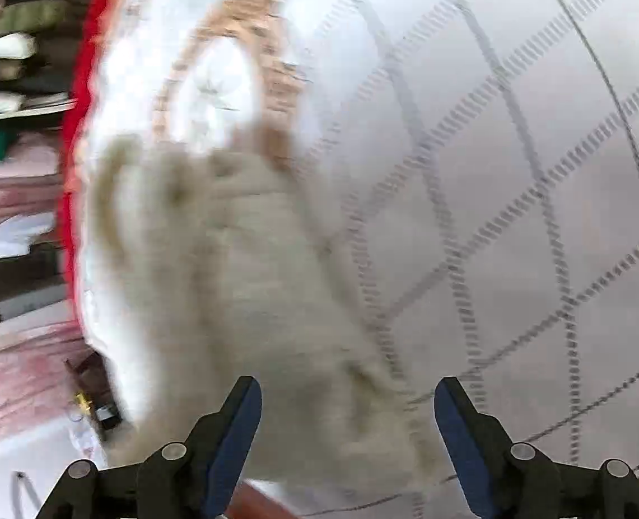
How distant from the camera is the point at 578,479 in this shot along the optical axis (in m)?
0.052

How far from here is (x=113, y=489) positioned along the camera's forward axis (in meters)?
0.058

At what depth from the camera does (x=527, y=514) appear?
0.143 ft

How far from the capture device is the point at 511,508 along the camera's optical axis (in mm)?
49

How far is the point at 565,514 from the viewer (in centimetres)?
4.8

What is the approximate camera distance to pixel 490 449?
0.066 m

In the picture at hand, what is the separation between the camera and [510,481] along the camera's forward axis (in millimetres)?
57

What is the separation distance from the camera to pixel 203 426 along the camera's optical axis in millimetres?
80

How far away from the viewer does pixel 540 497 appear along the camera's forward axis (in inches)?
1.84

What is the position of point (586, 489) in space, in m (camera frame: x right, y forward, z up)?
(0.062, 0.048, -0.053)
